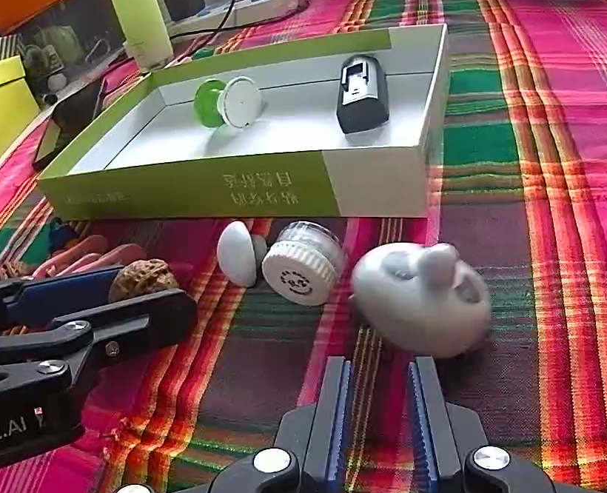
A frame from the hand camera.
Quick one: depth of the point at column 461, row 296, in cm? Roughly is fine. 13 centimeters
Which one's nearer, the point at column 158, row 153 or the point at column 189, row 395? The point at column 189, row 395
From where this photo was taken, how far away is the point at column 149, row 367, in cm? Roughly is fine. 17 centimeters
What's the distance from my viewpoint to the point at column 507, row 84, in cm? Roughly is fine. 25 centimeters
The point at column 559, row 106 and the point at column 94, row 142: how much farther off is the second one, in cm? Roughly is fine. 9 centimeters
